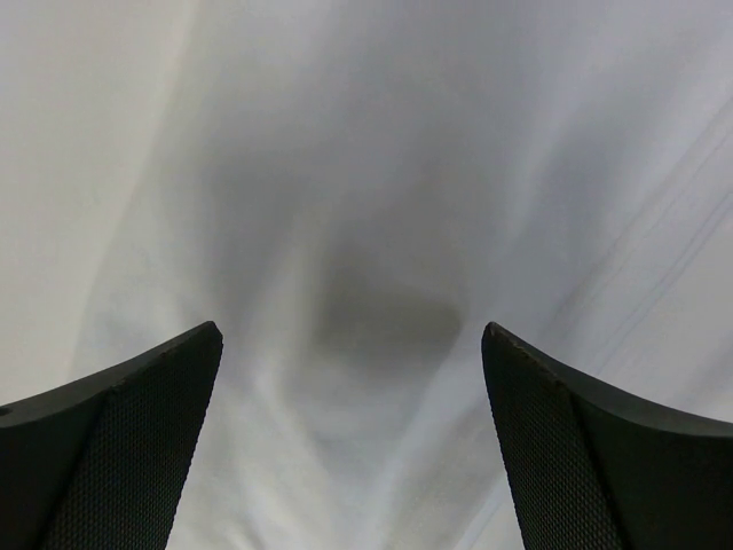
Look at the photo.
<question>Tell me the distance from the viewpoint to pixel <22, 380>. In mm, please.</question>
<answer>Maybe 179 millimeters.</answer>
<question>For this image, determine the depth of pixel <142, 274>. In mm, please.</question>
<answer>Its depth is about 163 millimeters.</answer>
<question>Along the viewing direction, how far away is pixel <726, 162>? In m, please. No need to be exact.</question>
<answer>0.15 meters from the camera.</answer>
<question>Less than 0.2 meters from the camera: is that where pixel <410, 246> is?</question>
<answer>yes</answer>
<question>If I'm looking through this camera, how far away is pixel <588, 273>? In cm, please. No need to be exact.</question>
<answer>Approximately 16 centimeters.</answer>
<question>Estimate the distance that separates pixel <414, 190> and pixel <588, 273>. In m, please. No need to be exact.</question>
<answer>That's roughly 0.07 meters.</answer>
